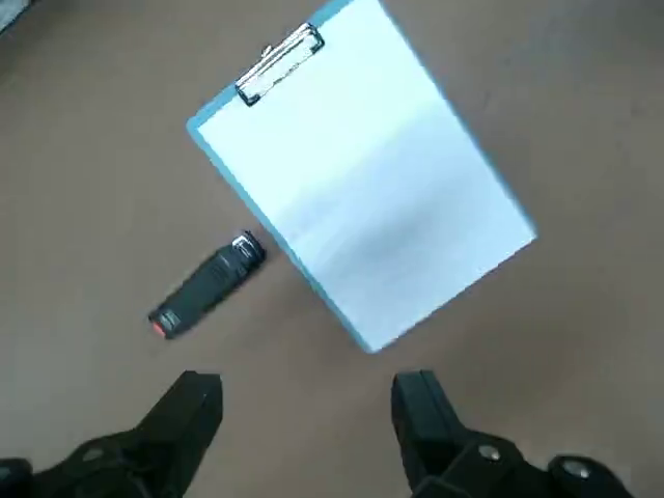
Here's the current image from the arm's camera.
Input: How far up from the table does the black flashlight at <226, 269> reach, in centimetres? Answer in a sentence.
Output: In this pose, the height of the black flashlight at <226, 269> is 8.0 cm.
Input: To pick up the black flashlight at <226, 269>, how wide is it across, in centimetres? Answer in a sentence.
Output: Side to side, the width of the black flashlight at <226, 269> is about 3.4 cm.
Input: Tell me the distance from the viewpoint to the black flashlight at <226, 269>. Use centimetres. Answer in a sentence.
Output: From the look of it, the black flashlight at <226, 269> is 34.2 cm from the camera.
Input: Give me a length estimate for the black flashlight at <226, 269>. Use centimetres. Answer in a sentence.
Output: The true length of the black flashlight at <226, 269>, not its pixel size, is 12.9 cm.
